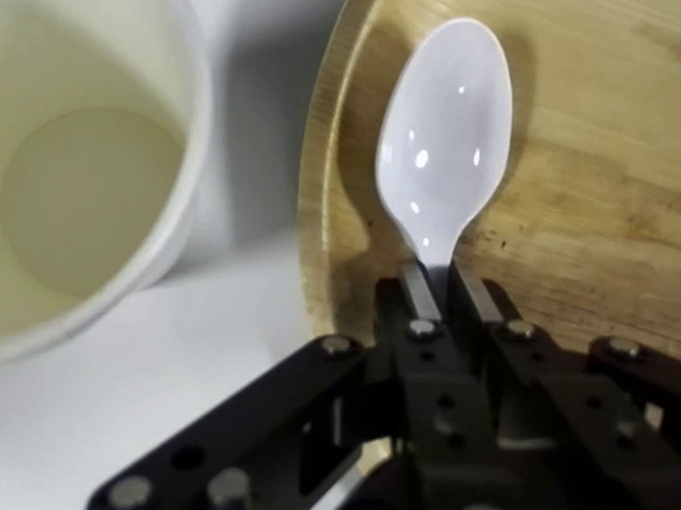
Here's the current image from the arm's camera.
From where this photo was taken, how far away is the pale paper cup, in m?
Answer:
0.168m
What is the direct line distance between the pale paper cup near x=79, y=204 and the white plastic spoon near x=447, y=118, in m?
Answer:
0.103m
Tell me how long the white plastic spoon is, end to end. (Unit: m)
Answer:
0.060m
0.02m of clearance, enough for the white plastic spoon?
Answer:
No
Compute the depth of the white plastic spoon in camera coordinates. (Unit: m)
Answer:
0.161m
